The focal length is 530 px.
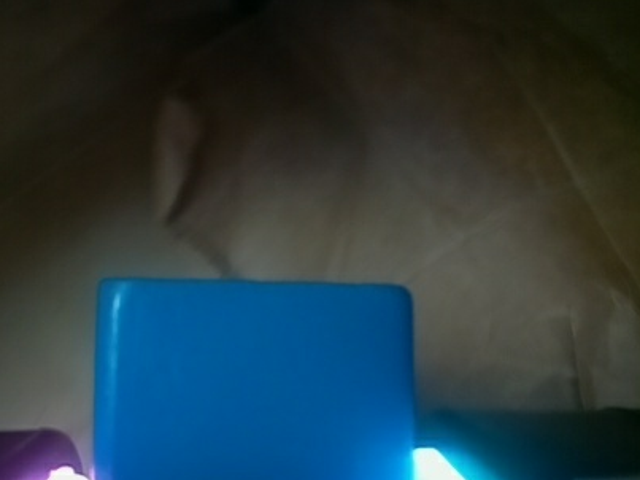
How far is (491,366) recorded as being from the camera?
0.131 metres

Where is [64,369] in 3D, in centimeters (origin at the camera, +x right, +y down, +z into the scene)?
(-6.4, 3.3, 12.3)

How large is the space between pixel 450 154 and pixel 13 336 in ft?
0.381

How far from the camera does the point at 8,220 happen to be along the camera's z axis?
0.123 metres

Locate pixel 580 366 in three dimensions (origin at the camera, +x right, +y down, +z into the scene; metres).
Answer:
(0.060, 0.029, 0.128)

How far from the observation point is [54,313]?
0.124 meters

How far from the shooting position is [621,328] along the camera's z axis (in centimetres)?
12.1

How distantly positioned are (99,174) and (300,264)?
0.183ft

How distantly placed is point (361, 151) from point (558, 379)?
0.071 meters

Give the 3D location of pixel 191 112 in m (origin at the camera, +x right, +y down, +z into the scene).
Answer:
(-0.031, -0.032, 0.129)

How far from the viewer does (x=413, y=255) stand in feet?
0.432

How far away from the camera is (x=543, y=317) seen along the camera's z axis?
12.9 cm

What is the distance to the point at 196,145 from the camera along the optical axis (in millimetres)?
130

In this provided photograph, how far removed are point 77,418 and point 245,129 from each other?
84 mm

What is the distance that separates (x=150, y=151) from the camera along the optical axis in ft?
0.422

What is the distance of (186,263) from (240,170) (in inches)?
1.05

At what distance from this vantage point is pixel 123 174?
12.8cm
